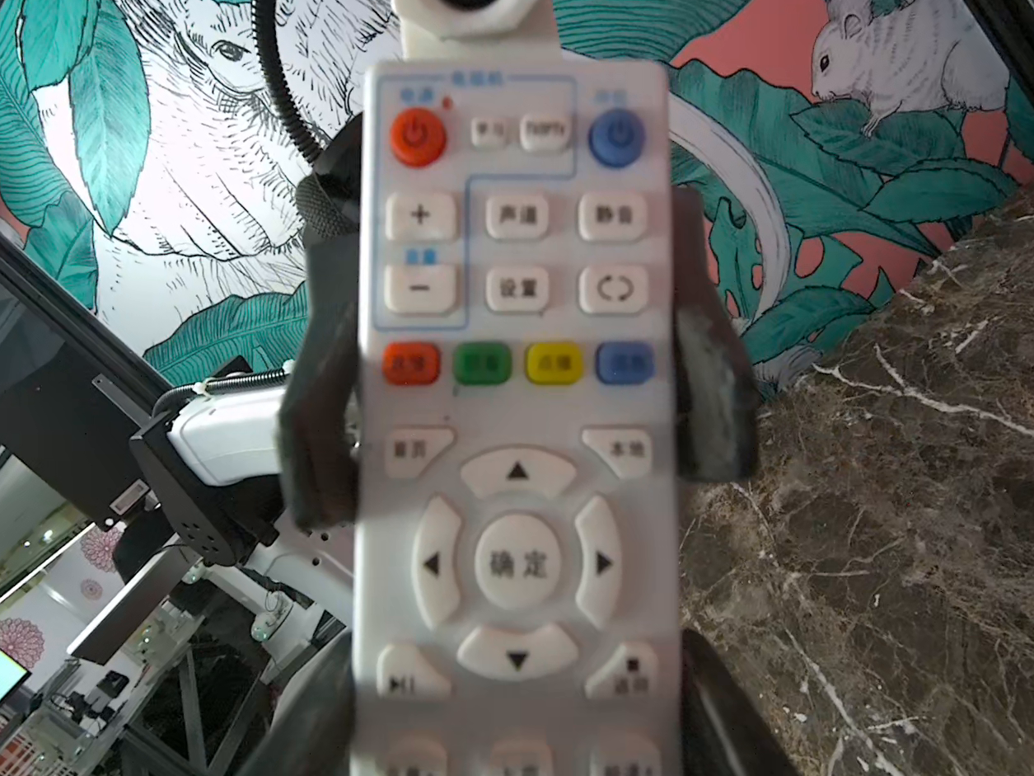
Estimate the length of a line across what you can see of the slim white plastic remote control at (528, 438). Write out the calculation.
Real size ≈ 4.5 cm
Edges: (362, 438), (673, 438)
Apparent size = 673 − 362 = 311 px
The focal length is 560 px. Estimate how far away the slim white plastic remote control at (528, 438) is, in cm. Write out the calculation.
Distance from the camera = focal length × real size ÷ apparent size = 560 × 4.5 ÷ 311 = 8.1 cm
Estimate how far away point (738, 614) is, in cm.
48.7
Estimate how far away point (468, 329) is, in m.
0.08
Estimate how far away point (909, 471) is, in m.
0.46
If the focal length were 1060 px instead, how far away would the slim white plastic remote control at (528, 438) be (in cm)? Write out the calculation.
Distance from the camera = focal length × real size ÷ apparent size = 1060 × 4.5 ÷ 311 = 15.3 cm
